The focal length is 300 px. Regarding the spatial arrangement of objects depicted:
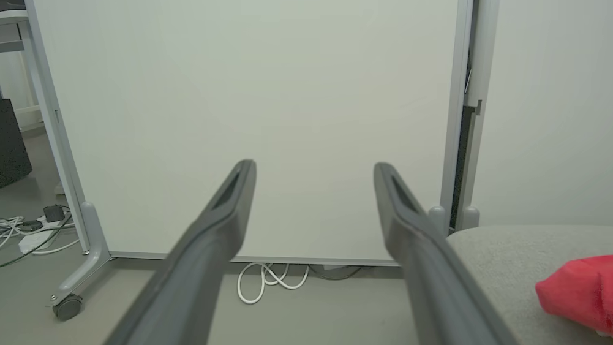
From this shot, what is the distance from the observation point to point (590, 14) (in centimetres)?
52.7

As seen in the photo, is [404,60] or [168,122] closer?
[404,60]

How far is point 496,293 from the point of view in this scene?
1.115 feet

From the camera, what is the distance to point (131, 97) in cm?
73.3

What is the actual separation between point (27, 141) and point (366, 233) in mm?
3072

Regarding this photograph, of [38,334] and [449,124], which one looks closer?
[449,124]

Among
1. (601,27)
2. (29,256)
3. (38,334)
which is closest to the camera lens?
(601,27)

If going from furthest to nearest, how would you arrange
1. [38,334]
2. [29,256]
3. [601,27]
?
[29,256] > [38,334] > [601,27]

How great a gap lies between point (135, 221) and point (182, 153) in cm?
27.7

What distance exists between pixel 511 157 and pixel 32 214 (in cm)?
189.2

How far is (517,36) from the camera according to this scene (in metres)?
0.568

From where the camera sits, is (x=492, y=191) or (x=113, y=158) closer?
(x=492, y=191)

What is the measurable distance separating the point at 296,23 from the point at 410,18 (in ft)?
0.779

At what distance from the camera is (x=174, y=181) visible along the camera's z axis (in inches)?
31.84

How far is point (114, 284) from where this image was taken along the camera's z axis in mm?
910

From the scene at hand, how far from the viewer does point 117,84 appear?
72.5 cm

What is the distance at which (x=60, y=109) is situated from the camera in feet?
2.530

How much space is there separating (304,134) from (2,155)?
2.001 meters

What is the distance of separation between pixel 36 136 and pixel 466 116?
3517 millimetres

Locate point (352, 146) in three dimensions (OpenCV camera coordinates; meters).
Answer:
(0.108, -0.063, 0.709)

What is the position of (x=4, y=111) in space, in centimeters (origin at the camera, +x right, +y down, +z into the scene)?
(-174.9, -34.9, 169.0)

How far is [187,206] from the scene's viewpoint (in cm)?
83.4

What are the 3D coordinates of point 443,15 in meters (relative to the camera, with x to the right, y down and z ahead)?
(0.277, -0.319, 0.577)
